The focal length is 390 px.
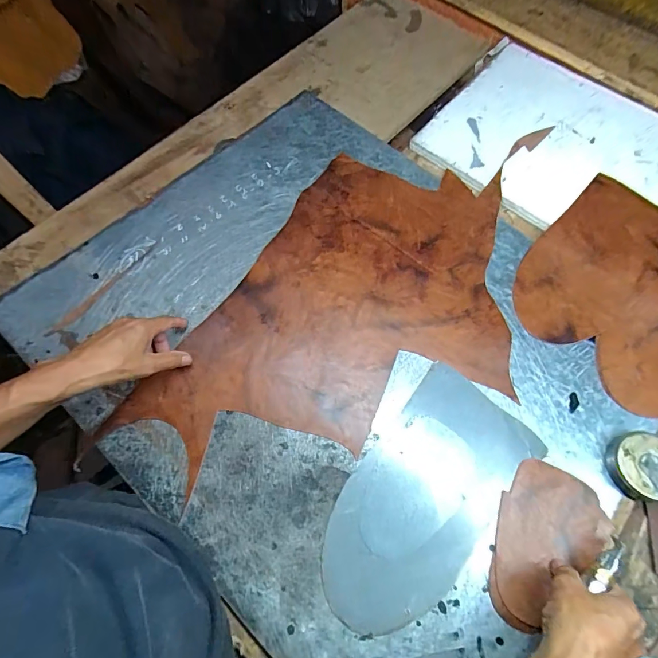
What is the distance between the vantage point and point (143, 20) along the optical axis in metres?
1.304

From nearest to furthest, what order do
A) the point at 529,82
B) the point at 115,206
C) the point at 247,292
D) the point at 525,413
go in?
the point at 525,413 < the point at 247,292 < the point at 115,206 < the point at 529,82

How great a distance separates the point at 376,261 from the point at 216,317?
24.5 centimetres

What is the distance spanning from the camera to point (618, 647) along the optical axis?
32.2 centimetres

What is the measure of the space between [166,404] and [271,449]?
0.474ft

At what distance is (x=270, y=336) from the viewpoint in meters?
0.537

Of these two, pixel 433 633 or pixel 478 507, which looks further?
pixel 478 507

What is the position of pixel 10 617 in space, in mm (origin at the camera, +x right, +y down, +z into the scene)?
(-176, 159, 217)

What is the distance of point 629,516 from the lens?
46.4 centimetres

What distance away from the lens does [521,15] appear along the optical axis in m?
0.740

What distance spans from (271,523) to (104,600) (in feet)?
0.645

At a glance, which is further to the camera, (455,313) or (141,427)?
(455,313)

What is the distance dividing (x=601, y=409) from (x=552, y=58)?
2.070 ft

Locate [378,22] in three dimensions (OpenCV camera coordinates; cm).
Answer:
(9.8, -60.6, 77.7)

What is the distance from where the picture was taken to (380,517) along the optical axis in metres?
0.448

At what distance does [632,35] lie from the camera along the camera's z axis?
70.3 centimetres

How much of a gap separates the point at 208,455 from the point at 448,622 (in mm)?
316

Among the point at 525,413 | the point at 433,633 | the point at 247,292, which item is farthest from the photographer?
the point at 247,292

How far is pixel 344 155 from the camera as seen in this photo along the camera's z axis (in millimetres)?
664

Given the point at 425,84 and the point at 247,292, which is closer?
the point at 247,292

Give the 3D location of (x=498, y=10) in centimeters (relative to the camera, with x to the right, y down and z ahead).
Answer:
(32.2, -60.7, 74.8)

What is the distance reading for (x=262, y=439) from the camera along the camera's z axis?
0.482 metres

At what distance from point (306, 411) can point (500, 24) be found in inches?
31.79
